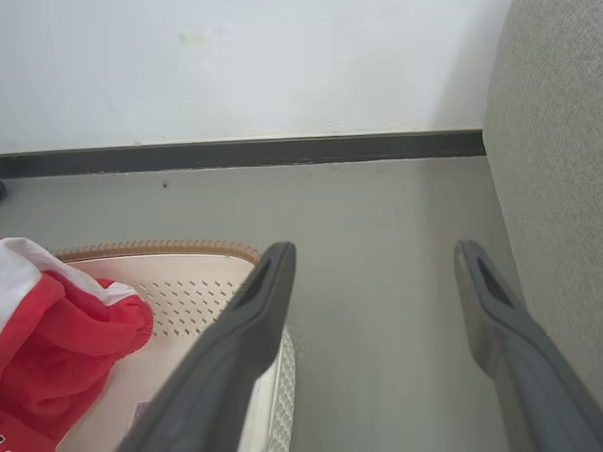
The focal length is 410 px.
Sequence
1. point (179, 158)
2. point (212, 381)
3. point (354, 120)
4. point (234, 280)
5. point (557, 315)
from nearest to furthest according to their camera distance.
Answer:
point (212, 381) < point (557, 315) < point (234, 280) < point (354, 120) < point (179, 158)

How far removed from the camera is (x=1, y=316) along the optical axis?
0.922 feet

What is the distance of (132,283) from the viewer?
0.429 m

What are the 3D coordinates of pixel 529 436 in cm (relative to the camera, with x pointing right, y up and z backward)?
(3.6, -3.4, -5.6)

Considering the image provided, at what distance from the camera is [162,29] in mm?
534

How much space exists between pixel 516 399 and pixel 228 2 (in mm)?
526

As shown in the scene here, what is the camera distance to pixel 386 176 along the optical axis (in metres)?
0.592

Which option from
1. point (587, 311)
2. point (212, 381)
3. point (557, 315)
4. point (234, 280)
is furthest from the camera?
point (234, 280)

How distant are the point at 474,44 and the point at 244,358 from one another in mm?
497

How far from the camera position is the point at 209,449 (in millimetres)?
68

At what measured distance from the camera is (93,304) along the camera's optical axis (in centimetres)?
33.6

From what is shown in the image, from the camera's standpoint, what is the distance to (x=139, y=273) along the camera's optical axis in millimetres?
418

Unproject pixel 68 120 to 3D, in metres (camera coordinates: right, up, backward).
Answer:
(-0.338, 0.156, -0.675)

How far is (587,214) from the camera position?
0.656 feet

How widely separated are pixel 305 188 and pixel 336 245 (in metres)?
0.123

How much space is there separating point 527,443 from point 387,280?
0.432 m

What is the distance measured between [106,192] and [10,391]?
43.8cm

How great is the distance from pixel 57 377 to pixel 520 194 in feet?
1.293

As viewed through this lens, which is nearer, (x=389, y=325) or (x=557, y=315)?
(x=557, y=315)

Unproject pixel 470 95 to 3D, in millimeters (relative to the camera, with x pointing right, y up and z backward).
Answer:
(222, 176, -507)

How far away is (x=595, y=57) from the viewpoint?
20.5 cm

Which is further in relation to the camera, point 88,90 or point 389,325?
point 88,90

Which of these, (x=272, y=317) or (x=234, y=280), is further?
(x=234, y=280)
